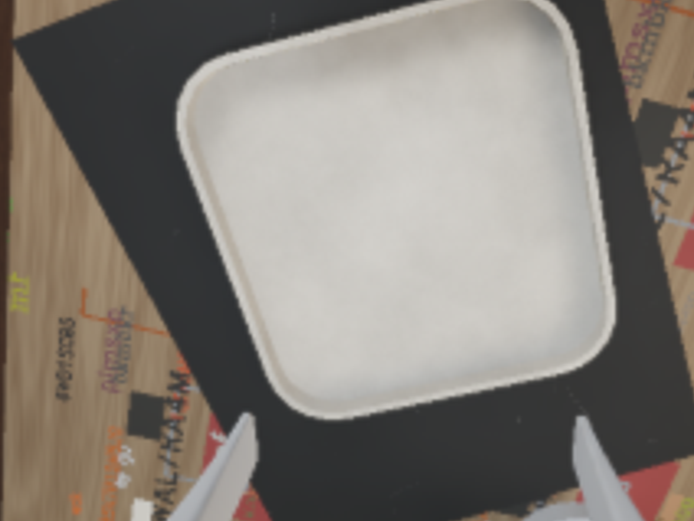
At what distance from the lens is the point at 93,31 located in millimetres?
392

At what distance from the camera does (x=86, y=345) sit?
46.2cm

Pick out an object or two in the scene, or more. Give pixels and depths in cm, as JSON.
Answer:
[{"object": "tray", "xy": [407, 201], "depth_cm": 39.4}]

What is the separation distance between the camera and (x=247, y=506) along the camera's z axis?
19.32 inches

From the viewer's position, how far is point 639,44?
1.148ft

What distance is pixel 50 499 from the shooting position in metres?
0.510

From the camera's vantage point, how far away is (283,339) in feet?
1.431
